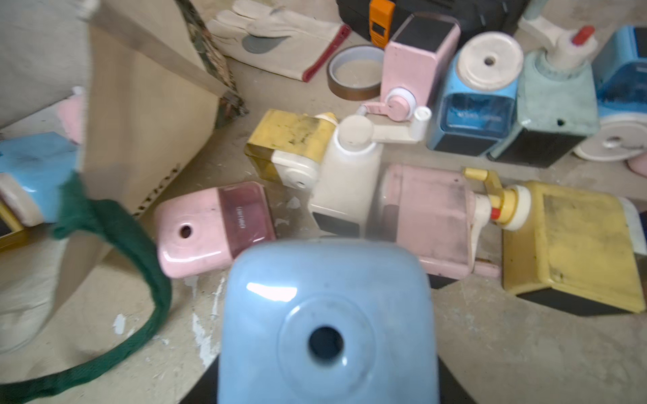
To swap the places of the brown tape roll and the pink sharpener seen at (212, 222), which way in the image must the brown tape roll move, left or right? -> left
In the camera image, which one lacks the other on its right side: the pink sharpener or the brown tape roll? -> the brown tape roll
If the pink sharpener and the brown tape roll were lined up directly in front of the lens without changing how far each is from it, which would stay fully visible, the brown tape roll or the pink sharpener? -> the pink sharpener
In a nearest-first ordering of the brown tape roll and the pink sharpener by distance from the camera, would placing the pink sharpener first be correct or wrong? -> correct
